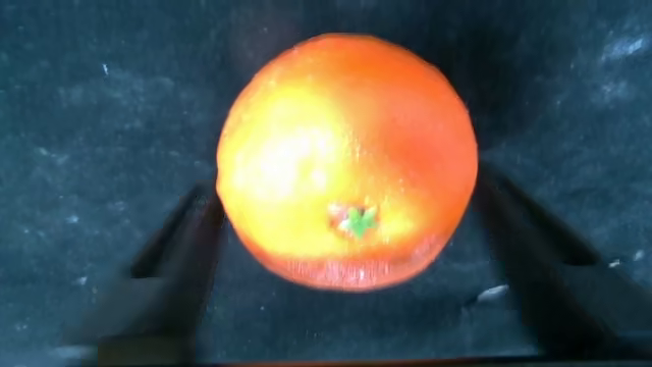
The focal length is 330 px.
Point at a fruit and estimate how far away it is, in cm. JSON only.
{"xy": [347, 148], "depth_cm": 7.1}
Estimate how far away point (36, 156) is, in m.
0.12
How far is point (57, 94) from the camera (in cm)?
11.3
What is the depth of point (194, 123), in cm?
12.1
